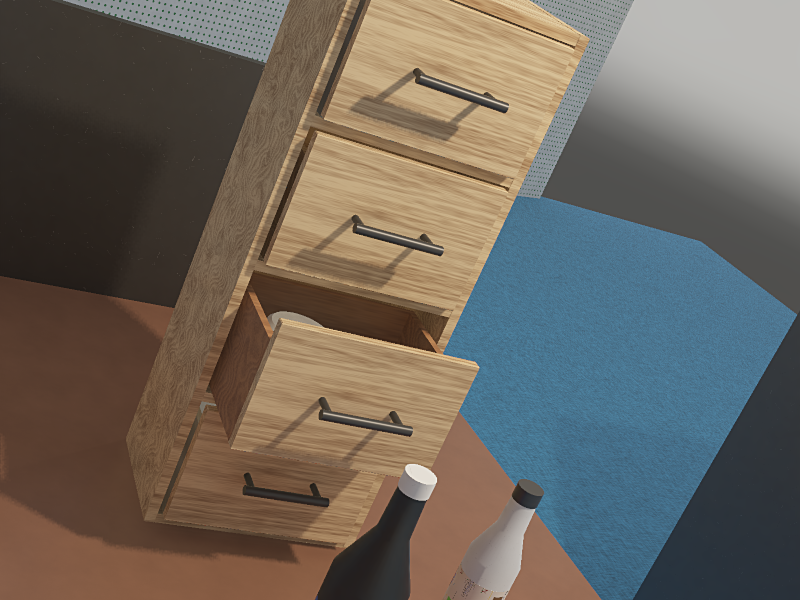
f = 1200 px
[request] depth from camera for the bottle at 497,550
Report lengths in m.
[reply] Depth: 1.27m.
[request] depth from camera for the point at 194,477
Report lengths in m.
[reply] Depth: 1.32m.
[request] depth from camera for the point at 405,509
Report lengths in m.
[reply] Depth: 1.03m.
[request] depth from camera for the point at 336,37
Report lengths in m.
[reply] Depth: 1.15m.
